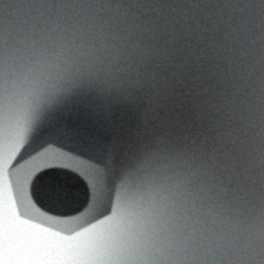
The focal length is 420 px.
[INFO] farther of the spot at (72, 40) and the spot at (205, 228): spot at (205, 228)
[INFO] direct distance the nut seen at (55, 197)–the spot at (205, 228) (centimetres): 6.0
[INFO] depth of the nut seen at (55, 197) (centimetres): 15.6
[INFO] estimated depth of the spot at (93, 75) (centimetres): 14.1
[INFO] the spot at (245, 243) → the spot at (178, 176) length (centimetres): 4.2
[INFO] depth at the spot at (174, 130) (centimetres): 14.8
